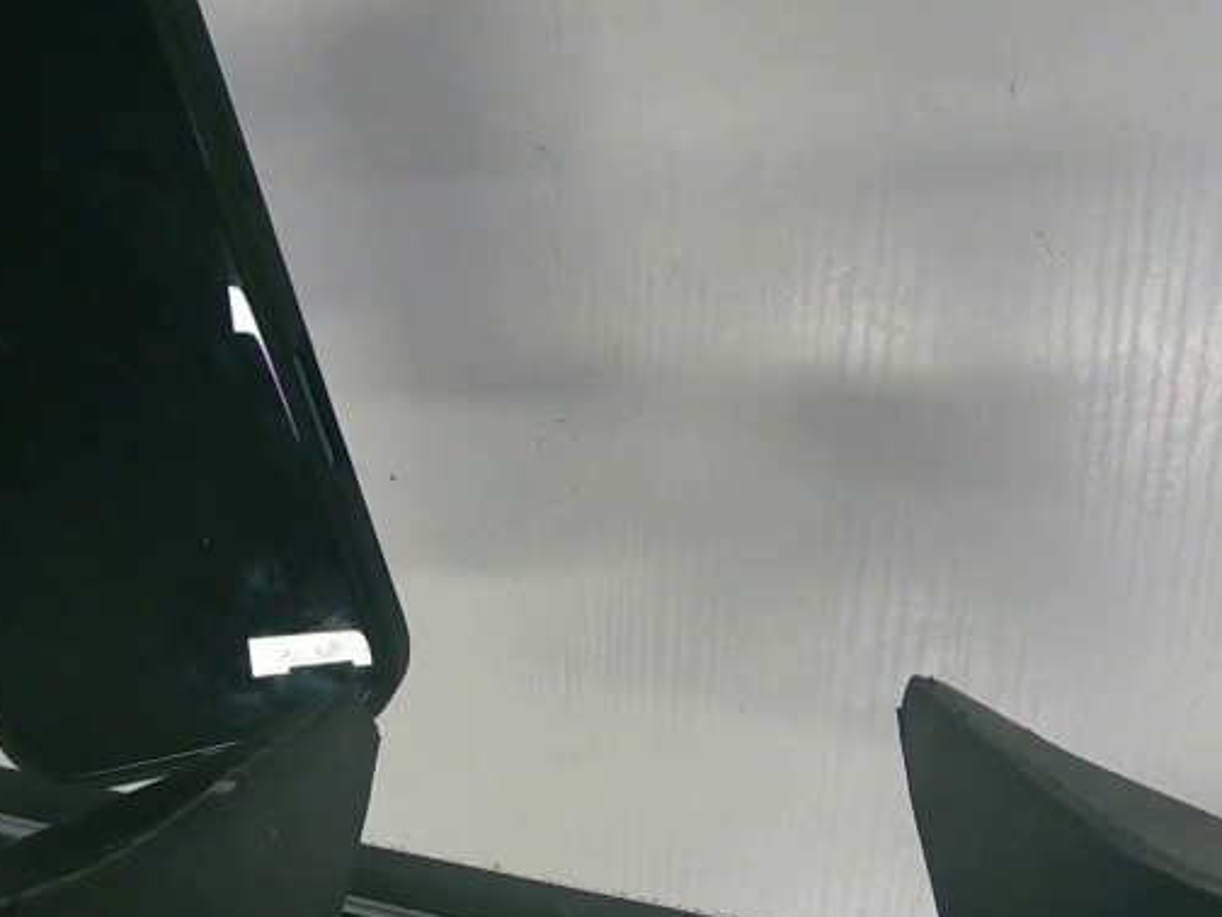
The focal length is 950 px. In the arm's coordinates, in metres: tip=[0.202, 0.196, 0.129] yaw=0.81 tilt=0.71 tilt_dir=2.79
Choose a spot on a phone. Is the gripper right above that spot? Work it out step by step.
Phone: pixel (112, 479)
Going straight down, the gripper lands at: (782, 554)
Gap right in the picture ~ -0.078 m
Gap up in the picture ~ 0.034 m
Picture right, in the arm's axes = (cos(yaw), sin(yaw)) = (cos(0.81), sin(0.81)) = (0.689, 0.724)
Picture up, in the arm's axes = (-sin(yaw), cos(yaw)) = (-0.724, 0.689)
Move = gap right * picture right + gap up * picture up = -0.078 * (0.689, 0.724) + 0.034 * (-0.724, 0.689) = (-0.078, -0.033) m
Goal = tip + move = (0.202, 0.196) + (-0.078, -0.033) = (0.124, 0.163) m
Length of the move = sqrt((-0.078)**2 + (-0.033)**2) = 0.085 m
Lined up (within 0.02 m)? 0.085 >= 0.02, so no
